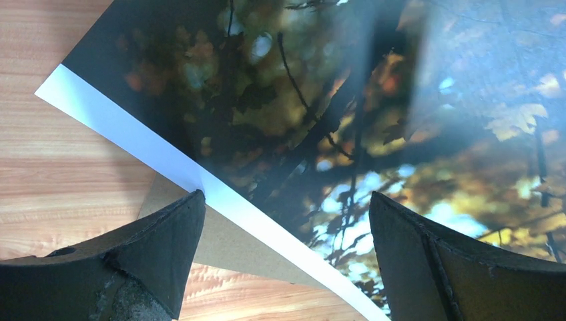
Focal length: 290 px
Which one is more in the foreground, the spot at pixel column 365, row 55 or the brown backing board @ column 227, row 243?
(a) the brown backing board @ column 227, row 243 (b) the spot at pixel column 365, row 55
b
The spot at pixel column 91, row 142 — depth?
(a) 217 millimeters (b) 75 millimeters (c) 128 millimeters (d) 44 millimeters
c
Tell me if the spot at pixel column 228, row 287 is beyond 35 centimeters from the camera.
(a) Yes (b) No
b
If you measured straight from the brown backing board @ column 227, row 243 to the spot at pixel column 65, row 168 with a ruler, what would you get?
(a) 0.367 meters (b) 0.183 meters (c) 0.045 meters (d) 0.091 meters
d
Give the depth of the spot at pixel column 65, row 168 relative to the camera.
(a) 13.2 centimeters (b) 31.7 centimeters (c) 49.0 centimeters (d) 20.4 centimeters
a
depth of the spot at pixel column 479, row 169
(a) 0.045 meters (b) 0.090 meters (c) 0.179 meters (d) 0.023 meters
c
